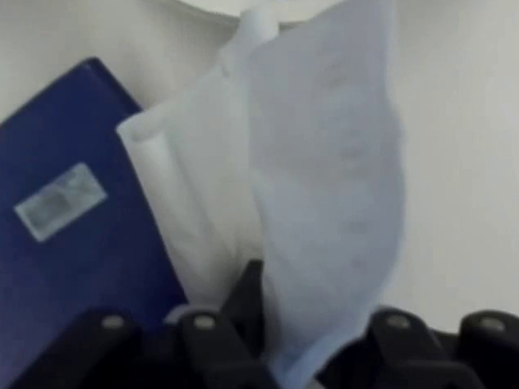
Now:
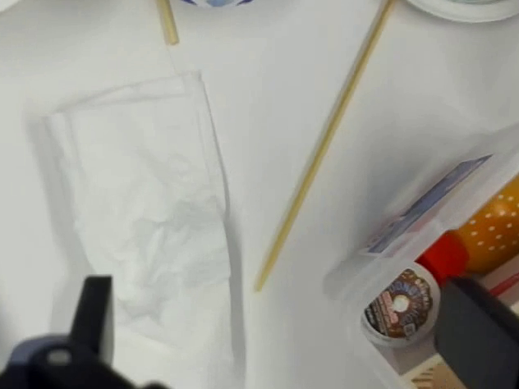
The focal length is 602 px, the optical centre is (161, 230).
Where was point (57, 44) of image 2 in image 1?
[435, 20]
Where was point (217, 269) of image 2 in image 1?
out of view
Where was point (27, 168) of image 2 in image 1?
[440, 216]
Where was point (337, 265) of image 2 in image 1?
out of view
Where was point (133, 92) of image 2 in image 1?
out of view
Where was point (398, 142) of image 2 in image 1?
out of view
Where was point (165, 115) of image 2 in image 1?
out of view
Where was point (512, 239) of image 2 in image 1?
out of view
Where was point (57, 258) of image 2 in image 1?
out of view
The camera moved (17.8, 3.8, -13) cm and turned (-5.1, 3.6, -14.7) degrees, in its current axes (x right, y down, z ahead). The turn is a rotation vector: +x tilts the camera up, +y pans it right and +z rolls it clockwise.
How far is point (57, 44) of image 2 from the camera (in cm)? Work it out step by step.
Match in image 1: (435, 20)
Lens distortion: small
Without the rotation = (435, 20) rotated by (5.1, -3.6, 14.7) degrees = (449, 39)
Shift in x = 449 − 57 = 392 px
Pixels from centre = 449 − 161 = 288 px
Depth = (focal length × move right − pixels from centre × move ahead) / shift = (602 × 17.8 − 288 × (-13)) / 392 = (10715.6 − (-3744)) / 392 = 14459.6 / 392 = 36.9 cm
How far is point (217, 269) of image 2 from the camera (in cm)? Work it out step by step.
Match in image 1: out of view, so can't triangulate
Estimated depth ≈ 39.4 cm
